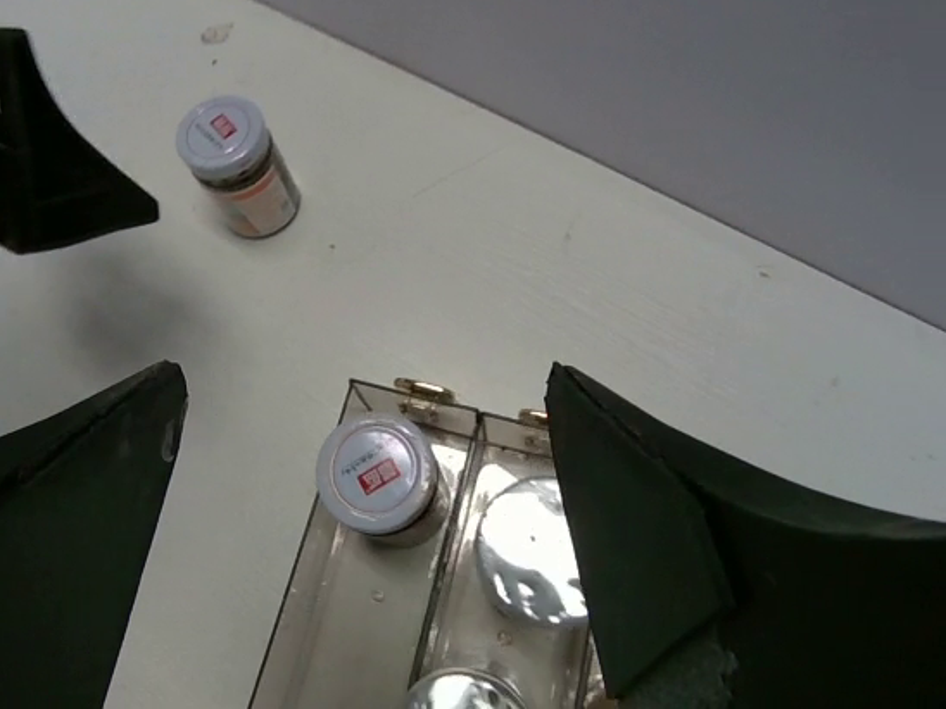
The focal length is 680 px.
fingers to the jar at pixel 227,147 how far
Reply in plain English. From the fingertips, the distance to the jar at pixel 227,147 comes to 33.9 cm.
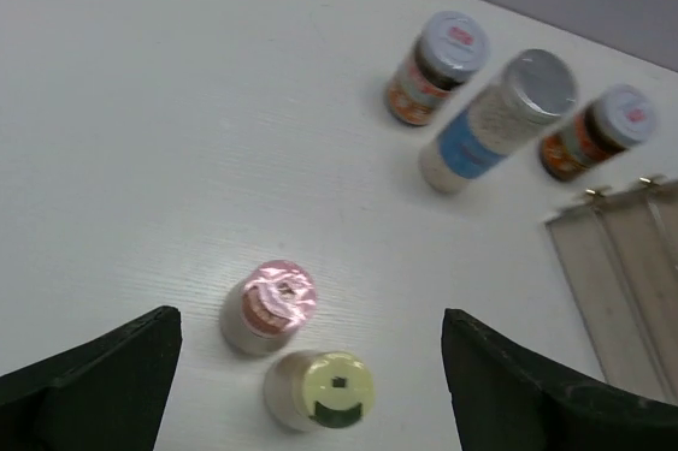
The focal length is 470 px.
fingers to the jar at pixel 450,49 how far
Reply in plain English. From the fingertips, the distance to the jar at pixel 450,49 comes to 34.3 cm.
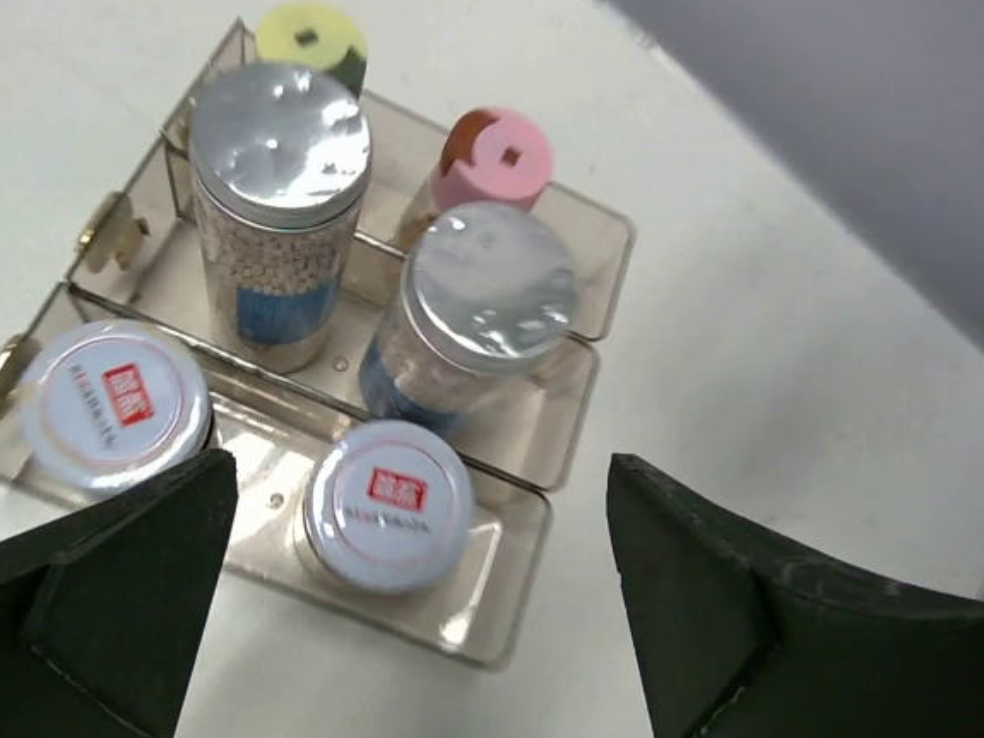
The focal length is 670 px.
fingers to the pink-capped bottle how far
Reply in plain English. From the fingertips, the distance to the pink-capped bottle comes to 18.1 cm.
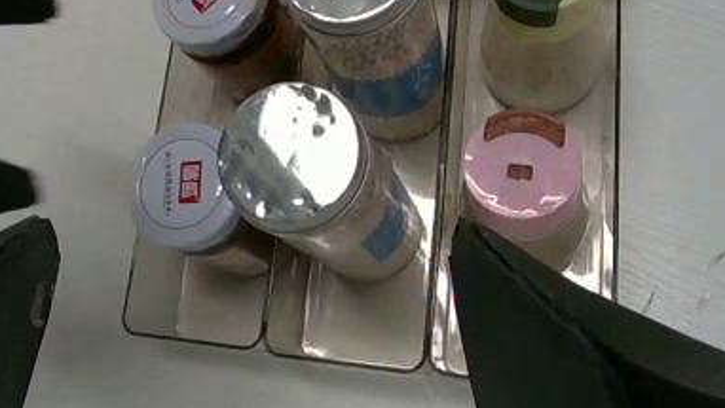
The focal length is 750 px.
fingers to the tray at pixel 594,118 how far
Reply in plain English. From the fingertips, the distance to the tray at pixel 594,118 comes to 30.5 cm.
